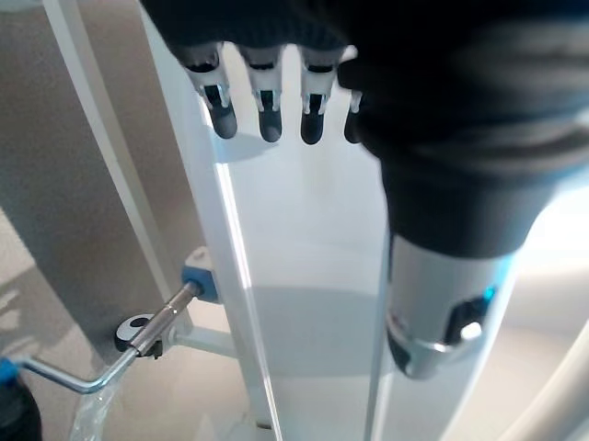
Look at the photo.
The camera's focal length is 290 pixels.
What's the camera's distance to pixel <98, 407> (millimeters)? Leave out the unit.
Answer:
599
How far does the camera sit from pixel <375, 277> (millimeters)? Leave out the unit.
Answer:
202
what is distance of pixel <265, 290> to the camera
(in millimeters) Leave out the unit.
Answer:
240
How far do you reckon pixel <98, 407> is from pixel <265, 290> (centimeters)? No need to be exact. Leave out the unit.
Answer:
62
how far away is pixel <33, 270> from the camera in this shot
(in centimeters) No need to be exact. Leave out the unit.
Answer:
48
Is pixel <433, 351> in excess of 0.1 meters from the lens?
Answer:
No.
